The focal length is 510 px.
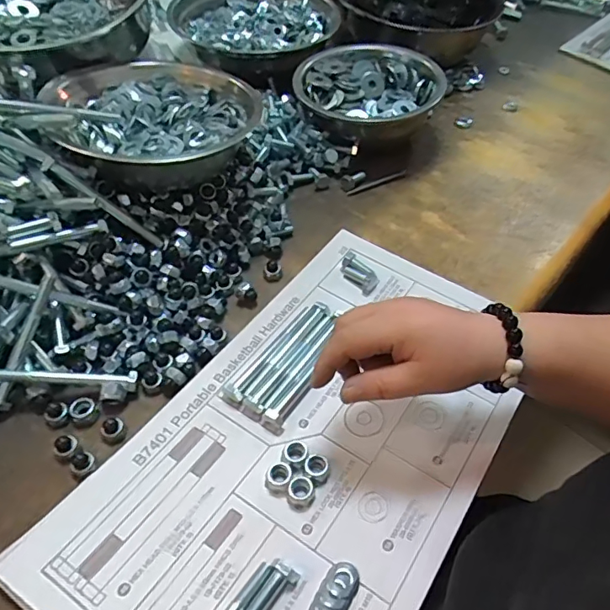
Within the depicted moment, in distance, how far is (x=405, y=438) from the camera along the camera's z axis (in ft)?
1.226

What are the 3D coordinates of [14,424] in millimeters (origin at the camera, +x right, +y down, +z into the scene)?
(-216, 91, 405)

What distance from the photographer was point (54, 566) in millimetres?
323

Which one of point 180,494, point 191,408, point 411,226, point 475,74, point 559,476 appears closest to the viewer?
point 180,494

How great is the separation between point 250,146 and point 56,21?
0.234 metres

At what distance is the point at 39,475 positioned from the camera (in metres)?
0.382

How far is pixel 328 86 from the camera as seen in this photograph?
609 millimetres

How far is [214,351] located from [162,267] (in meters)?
0.088

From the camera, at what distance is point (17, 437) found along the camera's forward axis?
1.309 ft

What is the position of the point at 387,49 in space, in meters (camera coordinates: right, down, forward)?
(0.107, -0.324, 0.648)

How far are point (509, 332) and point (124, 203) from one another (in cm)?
34.3

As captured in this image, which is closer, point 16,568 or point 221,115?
point 16,568

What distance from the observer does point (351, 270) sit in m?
0.475

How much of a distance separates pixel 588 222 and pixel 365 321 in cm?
37.1

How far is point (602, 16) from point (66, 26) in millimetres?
904

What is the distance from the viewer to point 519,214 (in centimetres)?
55.2

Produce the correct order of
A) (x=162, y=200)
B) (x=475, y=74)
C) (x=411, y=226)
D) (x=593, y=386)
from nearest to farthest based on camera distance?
(x=593, y=386)
(x=162, y=200)
(x=411, y=226)
(x=475, y=74)

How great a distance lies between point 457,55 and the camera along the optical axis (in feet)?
2.466

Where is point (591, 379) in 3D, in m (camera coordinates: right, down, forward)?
(0.180, 0.047, 0.299)

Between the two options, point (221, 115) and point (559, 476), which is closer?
point (221, 115)

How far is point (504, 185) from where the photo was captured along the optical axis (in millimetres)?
590

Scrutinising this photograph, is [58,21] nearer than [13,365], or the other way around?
[13,365]

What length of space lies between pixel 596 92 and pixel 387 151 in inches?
15.20
